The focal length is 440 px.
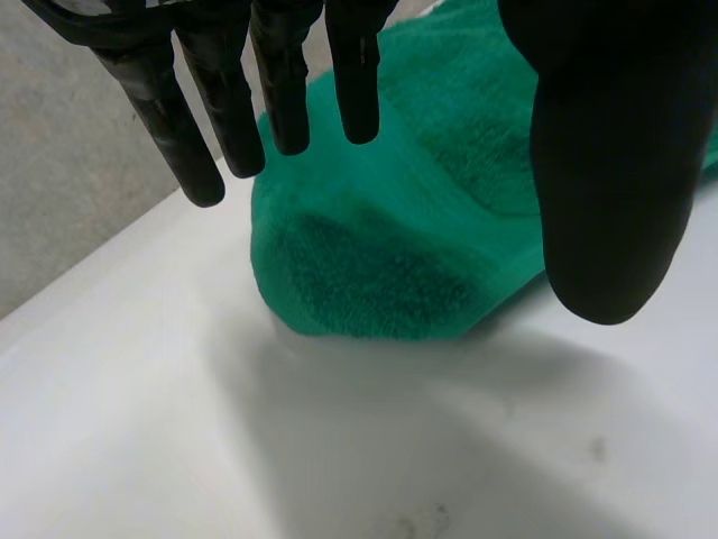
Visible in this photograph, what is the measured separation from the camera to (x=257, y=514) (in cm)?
14.5

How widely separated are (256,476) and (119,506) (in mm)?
64

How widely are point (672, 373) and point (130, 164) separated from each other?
1.968 feet

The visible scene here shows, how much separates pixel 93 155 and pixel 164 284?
0.32 metres

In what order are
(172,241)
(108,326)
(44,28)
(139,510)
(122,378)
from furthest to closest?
(44,28)
(172,241)
(108,326)
(122,378)
(139,510)

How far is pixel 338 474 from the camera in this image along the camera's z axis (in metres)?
0.15

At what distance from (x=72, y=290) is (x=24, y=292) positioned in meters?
0.15

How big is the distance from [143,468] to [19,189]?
18.77 inches

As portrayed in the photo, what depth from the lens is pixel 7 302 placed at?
0.52 metres

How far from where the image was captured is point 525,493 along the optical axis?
0.419 feet

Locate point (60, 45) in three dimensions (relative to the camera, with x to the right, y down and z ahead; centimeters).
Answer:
(-33.9, -25.7, 49.3)

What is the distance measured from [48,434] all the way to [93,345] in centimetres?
7.0

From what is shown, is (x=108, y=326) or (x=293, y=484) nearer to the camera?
(x=293, y=484)

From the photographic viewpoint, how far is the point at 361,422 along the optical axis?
0.527ft

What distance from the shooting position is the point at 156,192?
58.3 cm

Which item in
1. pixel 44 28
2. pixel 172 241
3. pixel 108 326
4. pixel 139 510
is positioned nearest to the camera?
pixel 139 510

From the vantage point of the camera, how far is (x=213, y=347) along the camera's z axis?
226mm

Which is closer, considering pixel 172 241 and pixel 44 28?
pixel 172 241

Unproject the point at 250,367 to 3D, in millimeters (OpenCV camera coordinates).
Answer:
(-50, 43, 202)

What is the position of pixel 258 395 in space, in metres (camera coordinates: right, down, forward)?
(-0.043, 0.052, 0.187)

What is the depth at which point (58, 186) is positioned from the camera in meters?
0.52

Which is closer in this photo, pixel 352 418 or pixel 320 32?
pixel 352 418

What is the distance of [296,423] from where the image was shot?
0.17 meters
